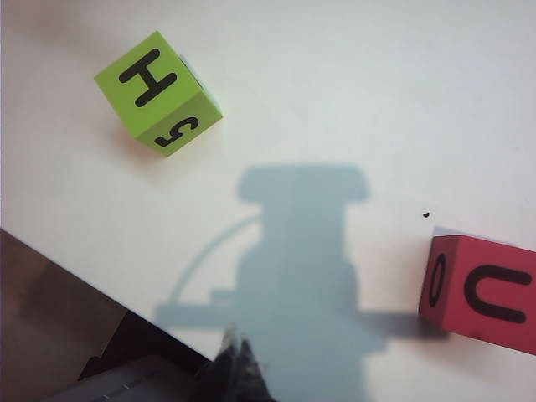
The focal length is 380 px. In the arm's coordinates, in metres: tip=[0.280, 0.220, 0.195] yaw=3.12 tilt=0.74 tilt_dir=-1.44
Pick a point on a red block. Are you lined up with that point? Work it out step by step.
Red block: at (481, 293)
Where the gripper would land, going straight down: (293, 298)
Error right in the picture ~ 0.101 m
Error up in the picture ~ 0.009 m
Picture right, in the arm's axes = (cos(yaw), sin(yaw)) = (cos(3.12), sin(3.12)) = (-1.000, 0.022)
Picture up, in the arm's axes = (-sin(yaw), cos(yaw)) = (-0.022, -1.000)
Move = error right * picture right + error up * picture up = 0.101 * (-1.000, 0.022) + 0.009 * (-0.022, -1.000) = (-0.101, -0.007) m
New position = tip + move = (0.280, 0.220) + (-0.101, -0.007) = (0.179, 0.213) m
Length of the move = sqrt((-0.101)**2 + (-0.007)**2) = 0.101 m
Lined up (within 0.02 m)? 0.101 >= 0.02, so no
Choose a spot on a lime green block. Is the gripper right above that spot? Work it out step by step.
Lime green block: at (155, 92)
Where the gripper would land, going straight down: (293, 298)
Error right in the picture ~ -0.082 m
Error up in the picture ~ 0.123 m
Picture right, in the arm's axes = (cos(yaw), sin(yaw)) = (cos(3.12), sin(3.12)) = (-1.000, 0.022)
Picture up, in the arm's axes = (-sin(yaw), cos(yaw)) = (-0.022, -1.000)
Move = error right * picture right + error up * picture up = -0.082 * (-1.000, 0.022) + 0.123 * (-0.022, -1.000) = (0.079, -0.125) m
New position = tip + move = (0.280, 0.220) + (0.079, -0.125) = (0.359, 0.095) m
Length of the move = sqrt(0.079**2 + (-0.125)**2) = 0.148 m
Lined up (within 0.02 m)? 0.148 >= 0.02, so no
